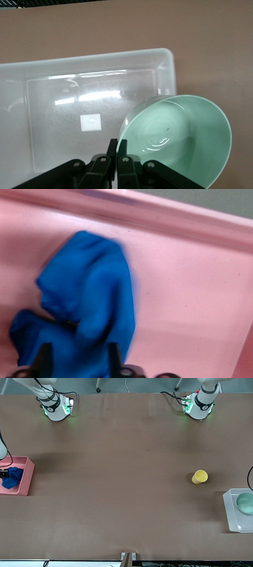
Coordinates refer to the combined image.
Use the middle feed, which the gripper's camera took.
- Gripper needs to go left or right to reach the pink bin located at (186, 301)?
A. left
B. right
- B. right
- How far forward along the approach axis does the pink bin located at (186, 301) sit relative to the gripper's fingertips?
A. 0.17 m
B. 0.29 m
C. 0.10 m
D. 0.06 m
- D. 0.06 m
